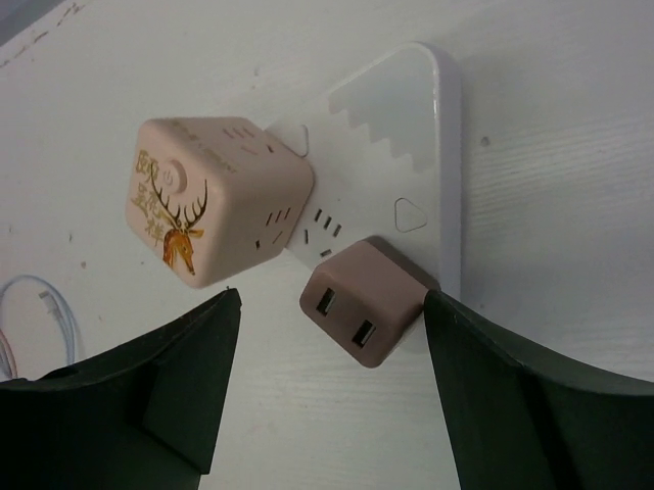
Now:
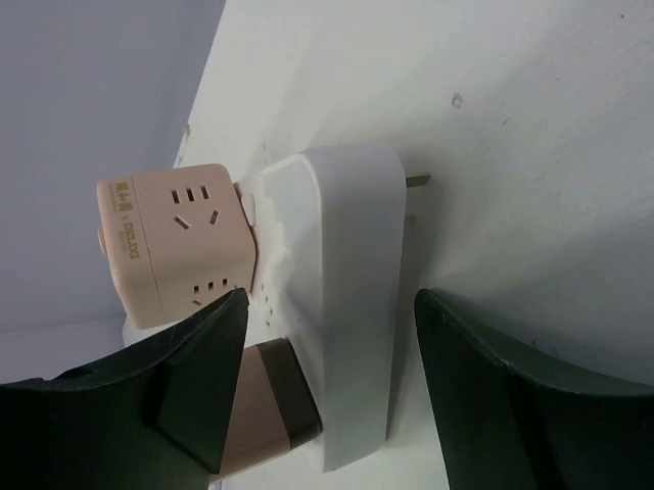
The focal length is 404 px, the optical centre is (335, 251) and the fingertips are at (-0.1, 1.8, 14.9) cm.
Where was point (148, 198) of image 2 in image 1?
[206, 133]
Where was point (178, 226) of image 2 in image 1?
[247, 153]
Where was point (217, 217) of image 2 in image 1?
[272, 149]
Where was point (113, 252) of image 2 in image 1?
[209, 170]
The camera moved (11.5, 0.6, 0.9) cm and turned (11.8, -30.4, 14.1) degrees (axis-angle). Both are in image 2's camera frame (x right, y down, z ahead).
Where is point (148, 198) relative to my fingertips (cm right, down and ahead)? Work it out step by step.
In image 1: (206, 133)
Lens distortion: small
Without the rotation = (206, 133) rotated by (-11.8, 30.4, -14.1) degrees = (412, 229)
Shift in x = 412 - 148 = 264 px
Pixels from centre = 412 - 335 = 77 px
Depth = (focal length * move right - pixels from centre * move ahead) / shift = (404 * 11.5 - 77 * 0.9) / 264 = (4646 - 69.3) / 264 = 4576.7 / 264 = 17.3 cm
Right of the camera = (x - centre x) * depth / focal length = (148 - 335) * 17.3 / 404 = -8.0 cm
Down from the camera = (y - centre y) * depth / focal length = (198 - 251) * 17.3 / 404 = -2.3 cm
From the fingertips = (right, down, depth) - fingertips = (-8.0, -2.3, 17.3) - (-0.1, 1.8, 14.9) = (-7.9, -4.1, 2.4) cm
Is that point where the fingertips would close? no
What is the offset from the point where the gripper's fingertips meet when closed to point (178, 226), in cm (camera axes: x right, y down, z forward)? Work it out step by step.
In image 1: (247, 153)
Lens distortion: small
Without the rotation = (247, 153) rotated by (-11.8, 30.4, -14.1) degrees = (454, 235)
Shift in x = 454 - 178 = 276 px
Pixels from centre = 454 - 335 = 119 px
Depth = (focal length * move right - pixels from centre * move ahead) / shift = (404 * 11.5 - 119 * 0.9) / 276 = (4646 - 107.1) / 276 = 4538.9 / 276 = 16.4 cm
Right of the camera = (x - centre x) * depth / focal length = (178 - 335) * 16.4 / 404 = -6.4 cm
Down from the camera = (y - centre y) * depth / focal length = (226 - 251) * 16.4 / 404 = -1.0 cm
From the fingertips = (right, down, depth) - fingertips = (-6.4, -1.0, 16.4) - (-0.1, 1.8, 14.9) = (-6.3, -2.8, 1.5) cm
Is that point where the fingertips would close? no
